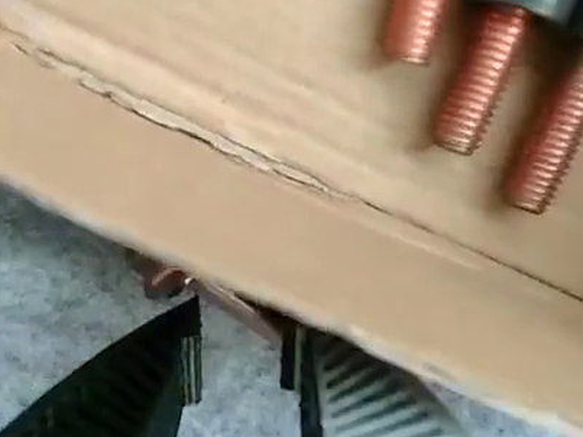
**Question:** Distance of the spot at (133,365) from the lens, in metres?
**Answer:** 0.103

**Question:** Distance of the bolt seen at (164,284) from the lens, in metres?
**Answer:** 0.110

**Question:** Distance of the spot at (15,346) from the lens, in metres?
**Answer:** 0.110

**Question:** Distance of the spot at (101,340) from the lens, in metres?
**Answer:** 0.113

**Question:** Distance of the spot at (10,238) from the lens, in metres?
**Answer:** 0.103

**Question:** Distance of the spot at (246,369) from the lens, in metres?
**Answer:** 0.115

